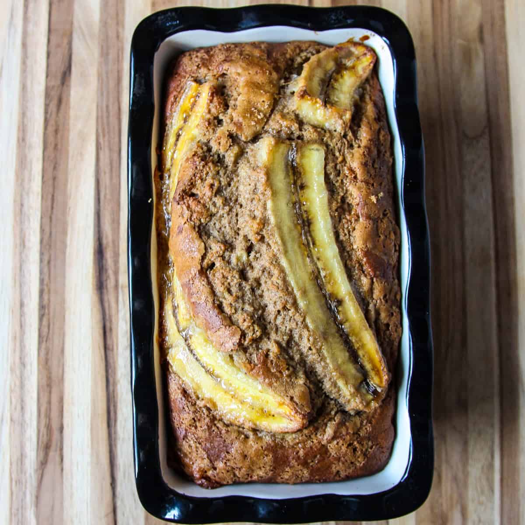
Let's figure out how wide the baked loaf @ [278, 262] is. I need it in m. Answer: The span of the baked loaf @ [278, 262] from edge to edge is 0.121 m.
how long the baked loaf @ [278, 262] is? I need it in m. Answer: The true length of the baked loaf @ [278, 262], not its pixel size, is 0.222 m.
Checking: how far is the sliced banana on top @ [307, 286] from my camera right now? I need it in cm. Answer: From the lens, the sliced banana on top @ [307, 286] is about 39.6 cm away.
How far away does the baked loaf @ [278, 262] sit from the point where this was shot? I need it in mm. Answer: From where the picture was taken, the baked loaf @ [278, 262] is about 398 mm away.
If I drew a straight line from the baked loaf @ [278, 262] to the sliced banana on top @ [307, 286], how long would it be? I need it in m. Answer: The Euclidean distance from the baked loaf @ [278, 262] to the sliced banana on top @ [307, 286] measures 0.019 m.
